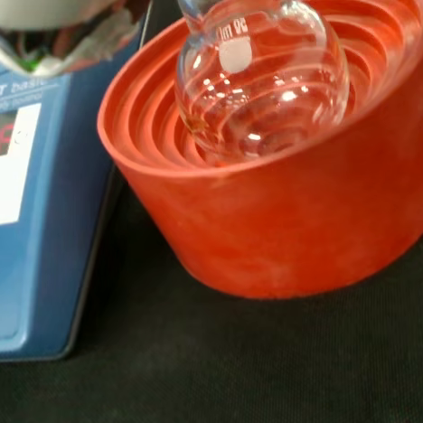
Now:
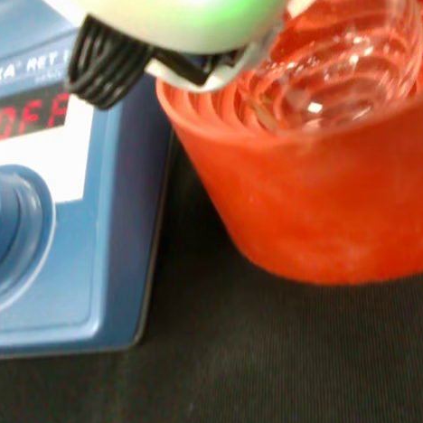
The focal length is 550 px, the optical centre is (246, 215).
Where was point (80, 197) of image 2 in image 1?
[16, 219]
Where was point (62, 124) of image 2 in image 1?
[6, 152]
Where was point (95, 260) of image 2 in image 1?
[27, 280]
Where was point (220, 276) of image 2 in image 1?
[156, 292]
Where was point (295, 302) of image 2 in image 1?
[220, 318]
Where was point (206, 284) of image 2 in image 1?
[143, 300]
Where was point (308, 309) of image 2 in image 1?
[232, 325]
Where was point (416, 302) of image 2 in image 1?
[327, 319]
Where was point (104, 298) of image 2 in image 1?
[34, 316]
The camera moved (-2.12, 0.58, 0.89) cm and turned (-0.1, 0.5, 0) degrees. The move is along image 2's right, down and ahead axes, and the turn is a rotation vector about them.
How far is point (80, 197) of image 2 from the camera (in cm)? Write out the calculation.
Same point in image 1: (16, 219)
Lens distortion: small
Without the rotation = (16, 219) rotated by (0.1, -0.5, 0) degrees = (10, 218)
Shift in x = 10 - 80 = -70 px
Pixels from centre = 10 - 246 = -236 px
Depth = (focal length * move right - pixels from centre * move ahead) / shift = (550 * (-2.12) - (-236) * 0.89) / (-70) = (-1166 - (-210.04)) / (-70) = -955.96 / (-70) = 13.7 cm
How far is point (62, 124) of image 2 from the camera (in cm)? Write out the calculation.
Same point in image 1: (6, 152)
Lens distortion: small
Without the rotation = (6, 152) rotated by (0.1, -0.5, 0) degrees = (0, 151)
Shift in x = 0 - 62 = -62 px
Pixels from centre = 0 - 246 = -246 px
Depth = (focal length * move right - pixels from centre * move ahead) / shift = (550 * (-2.12) - (-246) * 0.89) / (-62) = (-1166 - (-218.94)) / (-62) = -947.06 / (-62) = 15.3 cm
